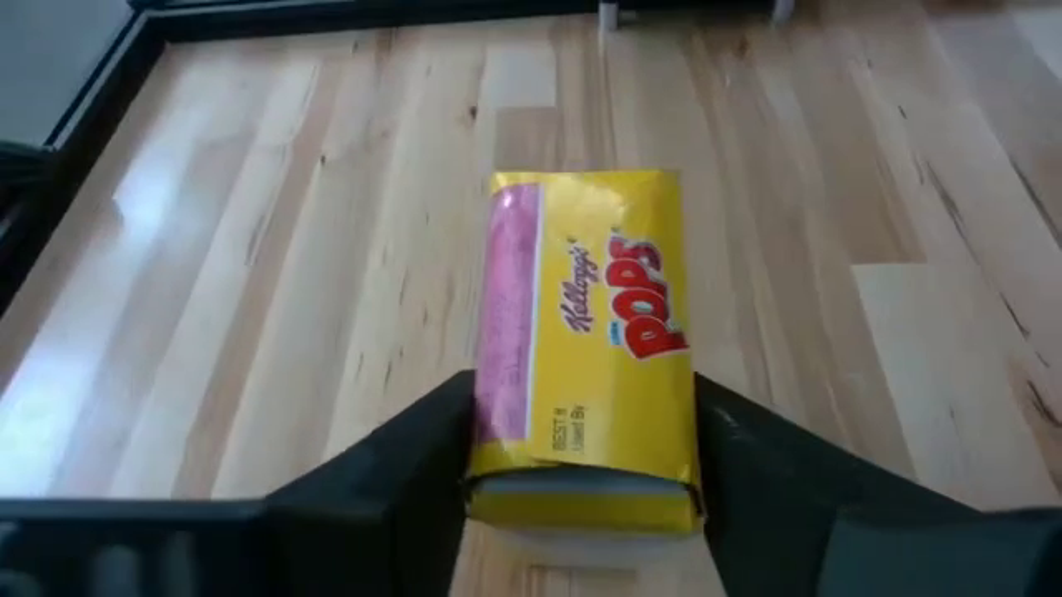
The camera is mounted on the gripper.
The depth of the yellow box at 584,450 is 7.9 centimeters.
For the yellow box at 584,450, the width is 3.6 centimeters.
